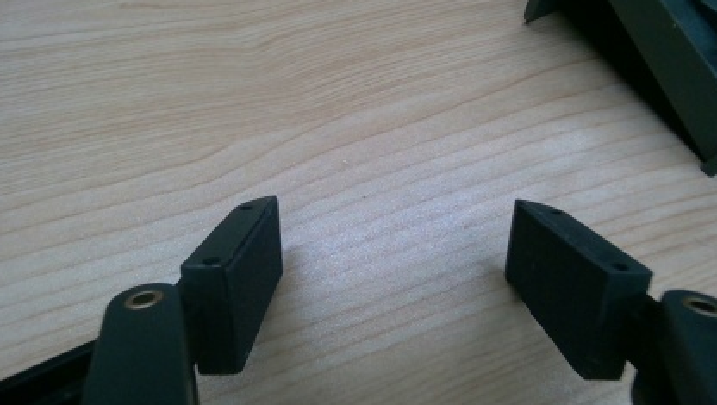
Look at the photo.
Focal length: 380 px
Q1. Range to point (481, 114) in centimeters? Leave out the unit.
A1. 14.0

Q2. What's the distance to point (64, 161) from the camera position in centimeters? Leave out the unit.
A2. 12.8

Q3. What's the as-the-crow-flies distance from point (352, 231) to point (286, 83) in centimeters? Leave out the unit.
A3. 6.8

